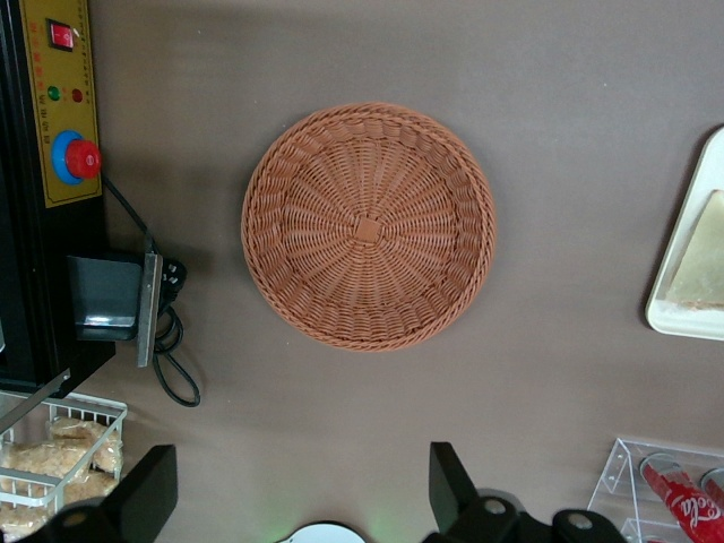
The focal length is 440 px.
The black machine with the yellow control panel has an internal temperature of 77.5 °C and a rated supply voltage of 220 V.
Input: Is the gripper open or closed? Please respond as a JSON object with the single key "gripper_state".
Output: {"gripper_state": "open"}
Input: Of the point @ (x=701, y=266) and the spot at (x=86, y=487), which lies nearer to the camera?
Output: point @ (x=701, y=266)
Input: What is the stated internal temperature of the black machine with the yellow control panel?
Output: The stated internal temperature of the machine is 77.5 °C.
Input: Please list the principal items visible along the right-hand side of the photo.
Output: White tray holding pale food, clear rack, red cans
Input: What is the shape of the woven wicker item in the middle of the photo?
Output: The woven wicker item is round.
